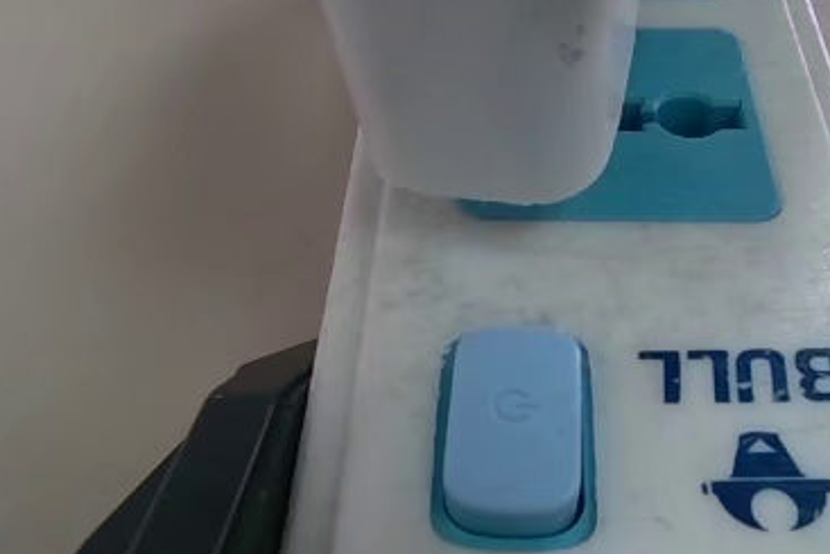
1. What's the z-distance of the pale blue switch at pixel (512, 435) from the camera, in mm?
About 74 mm from the camera.
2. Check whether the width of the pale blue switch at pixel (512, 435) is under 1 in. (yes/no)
Yes.
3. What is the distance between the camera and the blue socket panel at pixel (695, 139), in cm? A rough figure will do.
Roughly 10 cm.
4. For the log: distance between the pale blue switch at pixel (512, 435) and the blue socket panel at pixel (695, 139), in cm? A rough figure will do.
Around 5 cm, point to point.
